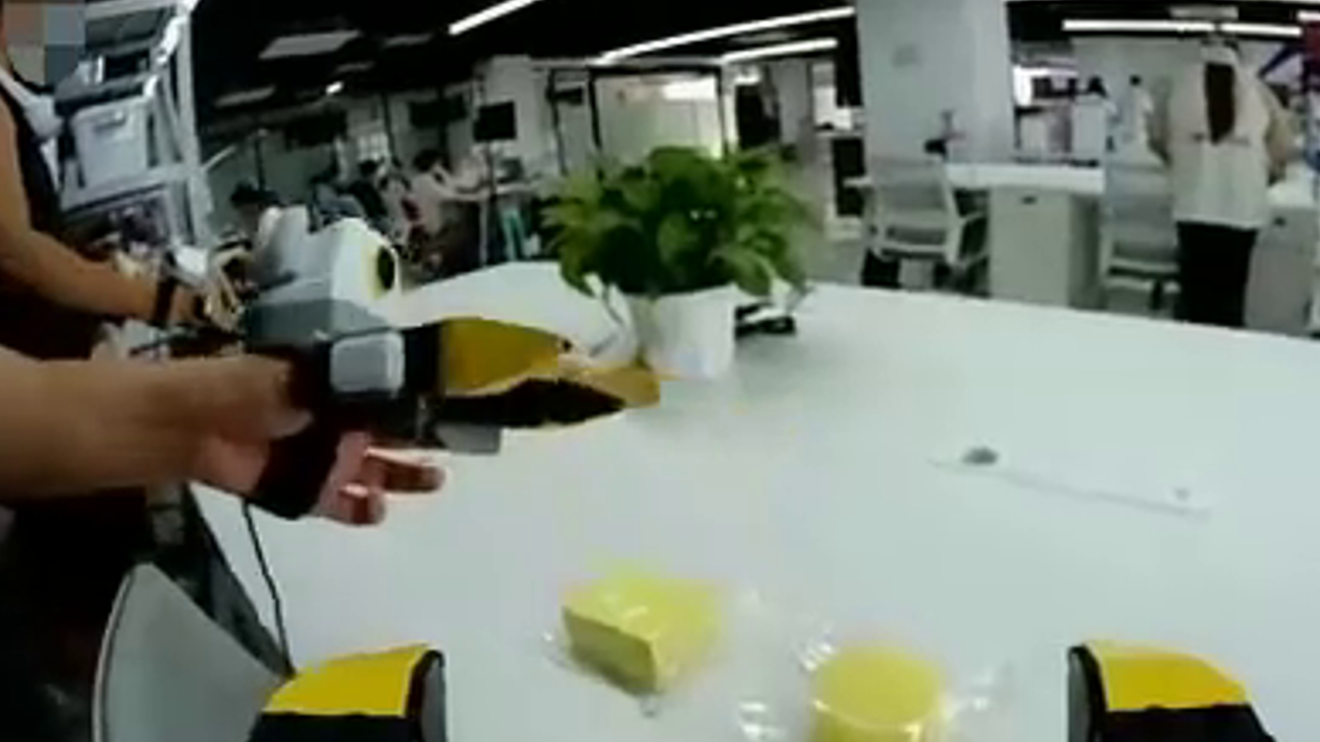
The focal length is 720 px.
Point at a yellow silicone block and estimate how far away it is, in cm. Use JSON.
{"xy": [872, 696], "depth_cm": 36.5}
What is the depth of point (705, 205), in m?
0.90
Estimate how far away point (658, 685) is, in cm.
42.5
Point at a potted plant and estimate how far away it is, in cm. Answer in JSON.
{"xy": [685, 233], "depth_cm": 87.4}
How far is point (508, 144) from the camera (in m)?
5.45
